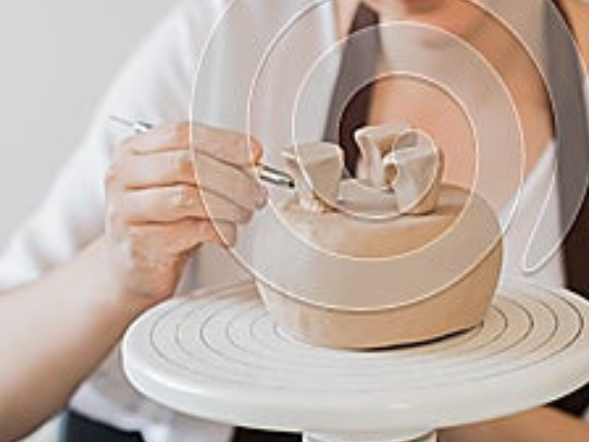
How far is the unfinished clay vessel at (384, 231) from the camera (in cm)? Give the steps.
Edge pixels: (256, 281), (498, 281)
True size ≈ 10.8 cm
Apparent size = 498 - 256 = 242 px
Focal length ≈ 2750 px
Distance = focal length · true size / apparent size = 2750 · 10.8 / 242 = 122.7 cm
